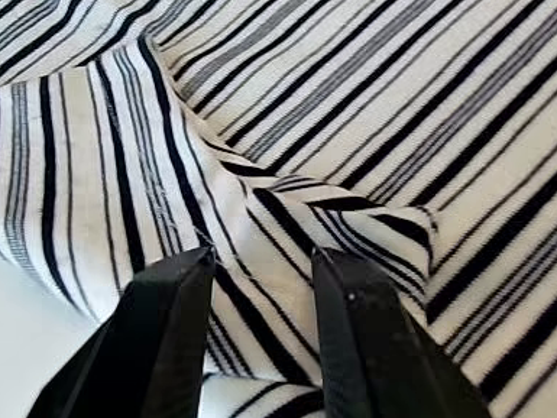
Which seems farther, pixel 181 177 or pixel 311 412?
pixel 181 177

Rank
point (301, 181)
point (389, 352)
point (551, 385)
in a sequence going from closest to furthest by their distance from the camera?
point (389, 352) < point (551, 385) < point (301, 181)

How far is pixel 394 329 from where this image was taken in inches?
2.53

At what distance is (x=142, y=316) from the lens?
6.7cm

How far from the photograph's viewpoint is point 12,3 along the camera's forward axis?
0.202 metres

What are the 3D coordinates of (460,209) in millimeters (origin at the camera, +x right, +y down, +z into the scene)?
(46, 0, 112)

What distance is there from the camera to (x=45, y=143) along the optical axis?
14.4cm

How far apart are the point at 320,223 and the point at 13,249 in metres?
0.089

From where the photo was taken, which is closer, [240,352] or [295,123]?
[240,352]

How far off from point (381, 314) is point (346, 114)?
81 millimetres

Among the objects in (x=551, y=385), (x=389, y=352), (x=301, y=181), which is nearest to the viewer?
(x=389, y=352)

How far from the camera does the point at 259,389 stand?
93mm

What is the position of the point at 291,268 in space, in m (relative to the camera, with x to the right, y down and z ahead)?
(0.003, 0.015, 0.106)

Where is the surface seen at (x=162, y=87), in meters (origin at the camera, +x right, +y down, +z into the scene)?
(-0.038, -0.039, 0.147)

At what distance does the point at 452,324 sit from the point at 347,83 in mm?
82

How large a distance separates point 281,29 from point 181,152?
0.063 meters

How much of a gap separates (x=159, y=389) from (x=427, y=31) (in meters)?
0.137

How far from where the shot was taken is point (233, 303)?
0.341ft

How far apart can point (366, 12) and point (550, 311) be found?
0.374 ft

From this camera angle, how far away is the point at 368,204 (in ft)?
0.368

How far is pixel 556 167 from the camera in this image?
114 mm

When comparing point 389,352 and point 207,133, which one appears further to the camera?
point 207,133

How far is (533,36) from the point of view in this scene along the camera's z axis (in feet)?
0.453
